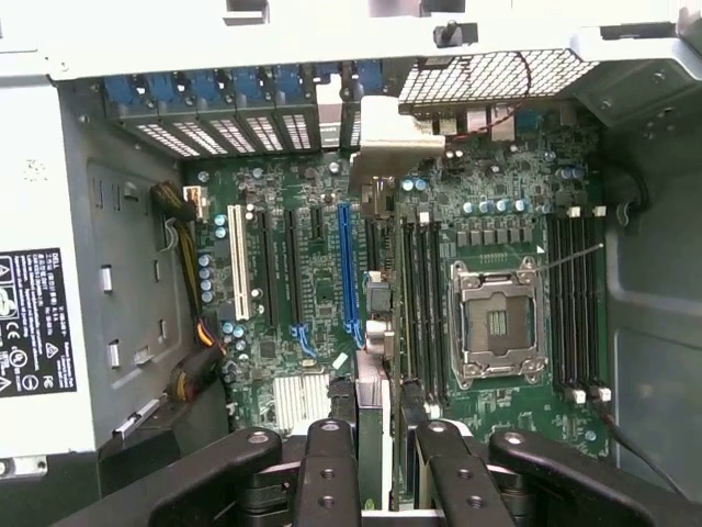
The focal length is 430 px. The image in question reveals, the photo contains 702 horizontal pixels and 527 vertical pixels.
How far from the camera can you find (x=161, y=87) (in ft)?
0.69

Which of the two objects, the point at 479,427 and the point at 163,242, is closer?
the point at 163,242

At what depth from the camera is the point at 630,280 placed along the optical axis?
323 mm

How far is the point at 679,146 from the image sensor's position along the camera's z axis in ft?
0.87

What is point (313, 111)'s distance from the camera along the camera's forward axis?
0.24m

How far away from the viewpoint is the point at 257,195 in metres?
0.33

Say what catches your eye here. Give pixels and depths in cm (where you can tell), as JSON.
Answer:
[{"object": "card", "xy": [380, 406]}, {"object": "bare CPU socket", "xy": [496, 322], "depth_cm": 34.0}]

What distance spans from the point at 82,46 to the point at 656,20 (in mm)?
260

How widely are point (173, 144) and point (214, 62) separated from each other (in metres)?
0.11

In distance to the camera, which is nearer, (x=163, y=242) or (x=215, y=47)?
(x=215, y=47)

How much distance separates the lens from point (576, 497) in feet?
0.30

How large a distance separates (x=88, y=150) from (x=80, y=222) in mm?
37

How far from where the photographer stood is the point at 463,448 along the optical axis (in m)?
0.10

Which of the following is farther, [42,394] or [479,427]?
[479,427]

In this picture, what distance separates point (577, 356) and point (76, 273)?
0.35 m

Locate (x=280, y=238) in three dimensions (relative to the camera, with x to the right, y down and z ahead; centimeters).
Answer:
(-5.3, -2.3, 33.3)

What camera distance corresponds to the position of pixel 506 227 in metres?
0.34

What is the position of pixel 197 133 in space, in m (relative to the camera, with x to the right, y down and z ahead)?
(-0.091, -0.081, 0.258)
